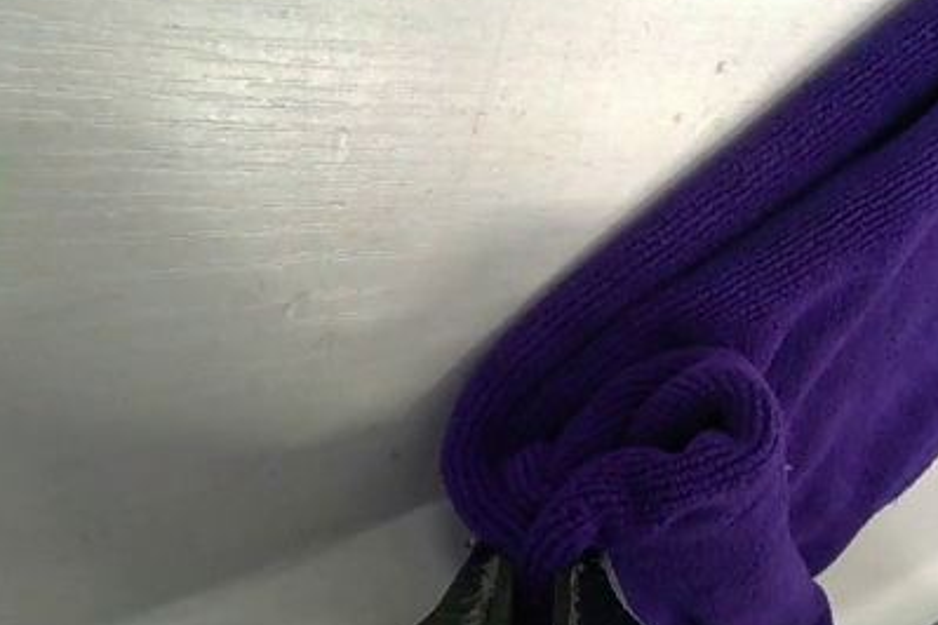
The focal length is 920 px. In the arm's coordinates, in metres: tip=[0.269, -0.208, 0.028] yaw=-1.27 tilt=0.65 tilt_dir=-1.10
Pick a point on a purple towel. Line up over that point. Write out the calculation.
Purple towel: at (612, 449)
Spot straight below the gripper: (482, 465)
Offset right in the picture: about 0.011 m
Offset up in the picture: about 0.014 m
Picture right, in the arm's axes = (cos(yaw), sin(yaw)) = (cos(-1.27), sin(-1.27)) = (0.296, -0.955)
Picture up, in the arm's axes = (-sin(yaw), cos(yaw)) = (0.955, 0.296)
Move = offset right * picture right + offset up * picture up = 0.011 * (0.296, -0.955) + 0.014 * (0.955, 0.296) = (0.017, -0.006) m
Goal = tip + move = (0.269, -0.208) + (0.017, -0.006) = (0.286, -0.214) m
Distance to move = sqrt(0.017^2 + (-0.006)^2) = 0.018 m
Lined up before the move (within 0.02 m)? 0.018 < 0.02, so yes
